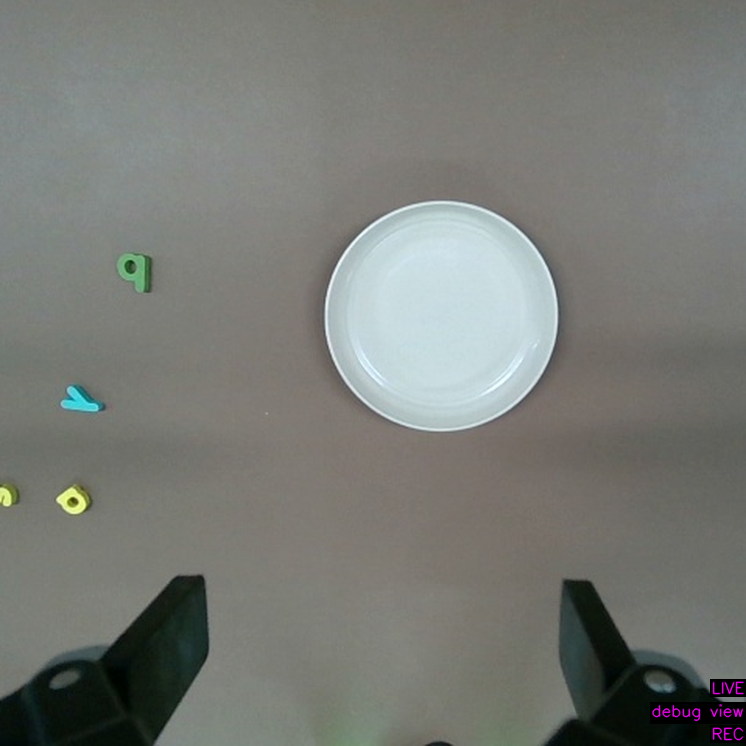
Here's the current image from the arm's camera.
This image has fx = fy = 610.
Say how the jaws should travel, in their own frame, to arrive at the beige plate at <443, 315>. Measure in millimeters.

right: 27, up: 69 and forward: 378

